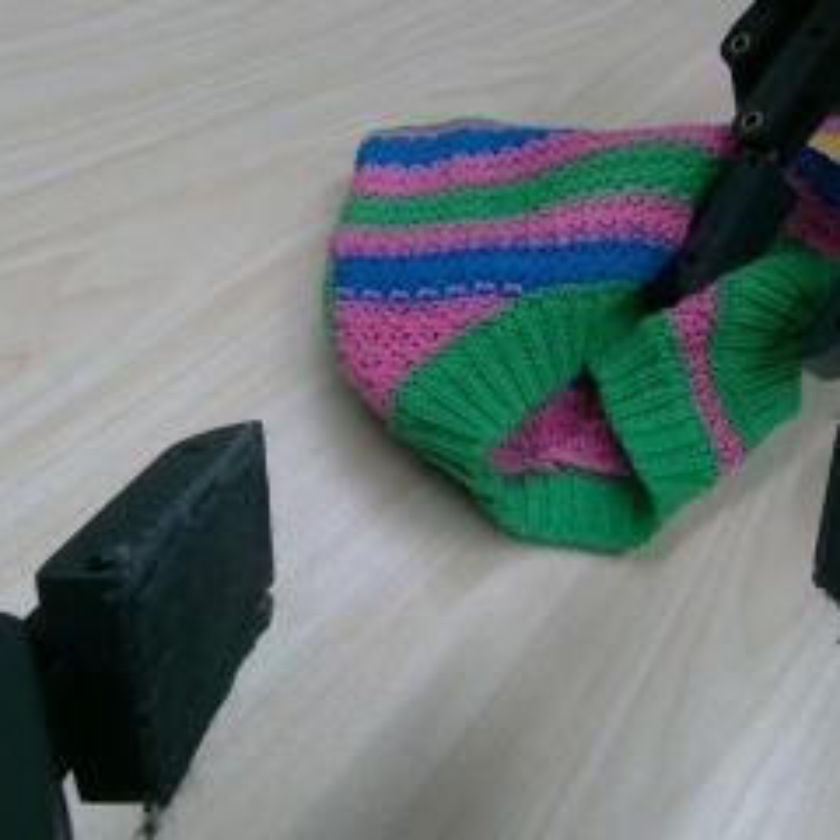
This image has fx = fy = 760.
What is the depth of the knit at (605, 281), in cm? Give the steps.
Real span ~ 10.4 cm
Edges: (605, 131), (605, 547)
Span in pixels = 547 - 131 = 416 px
Depth = focal length * real span / span in pixels = 760 * 10.4 / 416 = 19.0 cm
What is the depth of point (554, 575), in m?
0.17
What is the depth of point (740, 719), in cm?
15.5
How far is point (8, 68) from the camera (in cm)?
24.5
